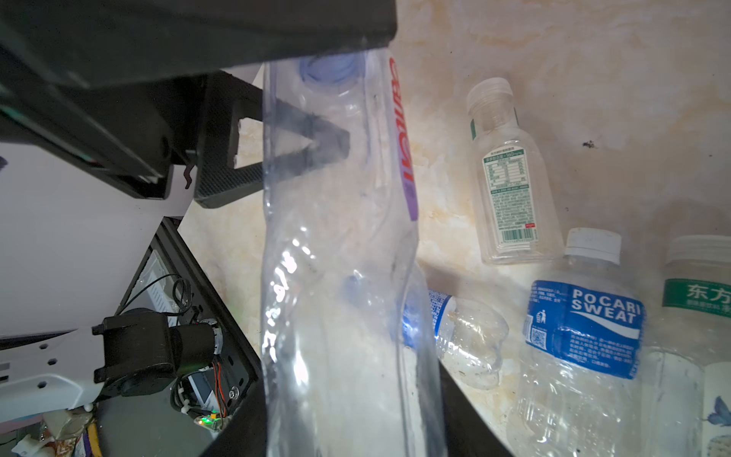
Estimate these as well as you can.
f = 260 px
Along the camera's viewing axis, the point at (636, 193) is 8 in out.
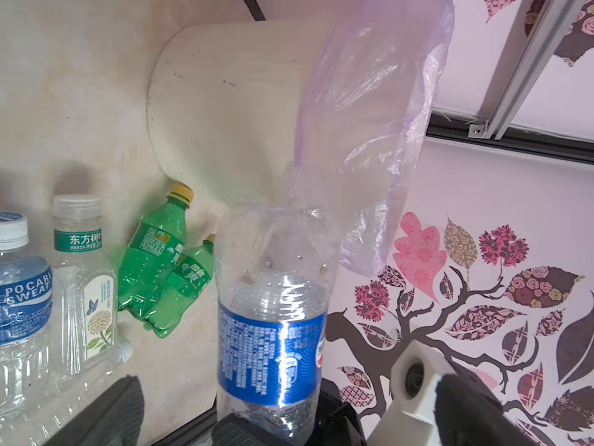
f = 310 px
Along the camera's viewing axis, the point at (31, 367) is 10 in out.
